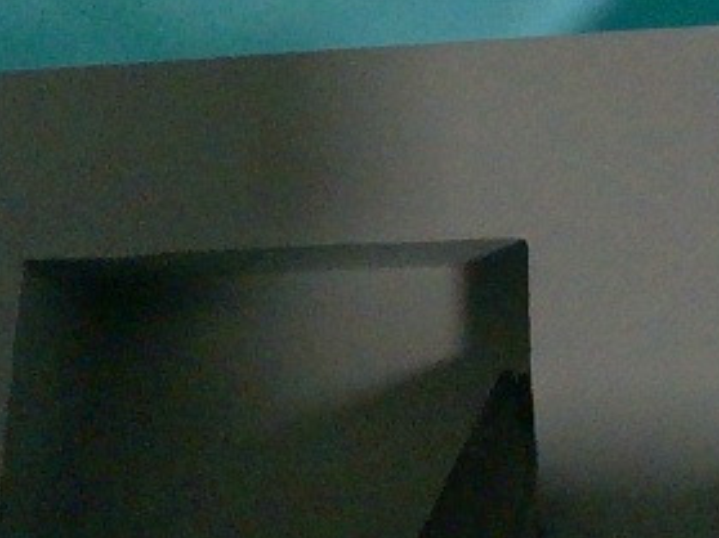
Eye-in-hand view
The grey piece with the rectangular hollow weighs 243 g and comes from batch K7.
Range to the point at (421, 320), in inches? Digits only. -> 4.2
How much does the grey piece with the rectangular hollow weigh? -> It weighs 243 g.
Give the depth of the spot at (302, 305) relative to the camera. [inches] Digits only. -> 4.3
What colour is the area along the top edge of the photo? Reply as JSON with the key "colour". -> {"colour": "teal"}
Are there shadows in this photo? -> Yes, there are.
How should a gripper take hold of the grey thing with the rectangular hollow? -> Grip its rim gently, with one finger in the hollow.
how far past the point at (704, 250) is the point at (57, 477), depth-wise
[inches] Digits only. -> 0.8
